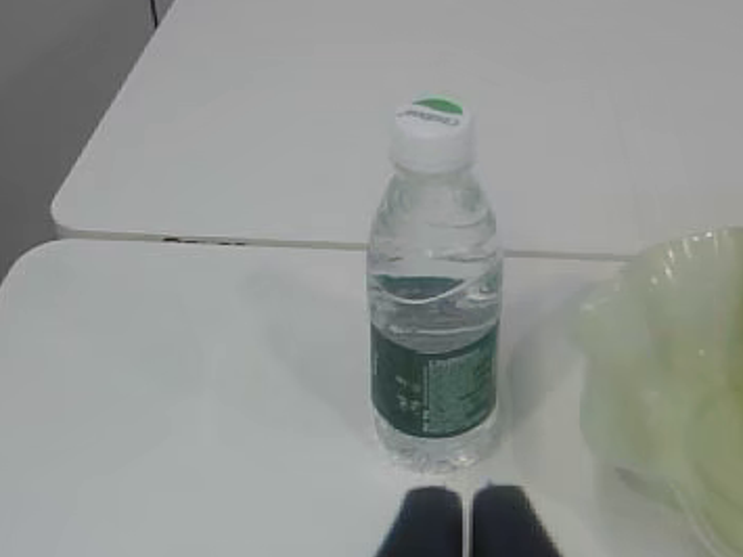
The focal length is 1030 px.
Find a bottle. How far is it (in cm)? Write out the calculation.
Location: (436, 315)
Opposite edges: (367, 283), (501, 283)
Apparent span = 501 − 367 = 134 px
True span ≈ 5.5 cm
Distance = focal length × true span ÷ apparent span = 1030 × 5.5 ÷ 134 = 42.3 cm
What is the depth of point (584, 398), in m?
0.446
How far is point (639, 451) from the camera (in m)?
0.460
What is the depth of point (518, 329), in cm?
55.6
